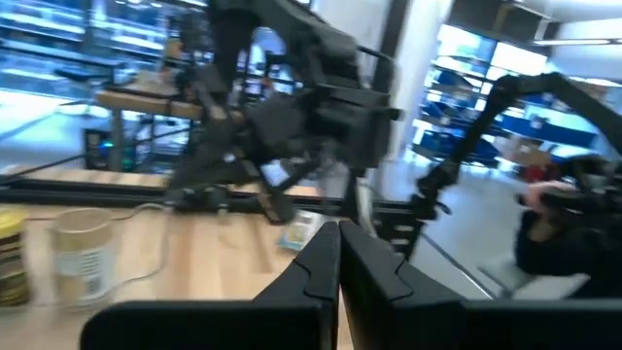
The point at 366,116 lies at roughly 31.2 cm from the camera.
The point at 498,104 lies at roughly 67.8 cm from the camera.
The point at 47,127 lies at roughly 337.4 cm from the camera.
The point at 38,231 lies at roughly 50.6 cm from the camera.
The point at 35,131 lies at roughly 319.1 cm from the camera.
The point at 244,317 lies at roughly 3.5 cm from the camera.
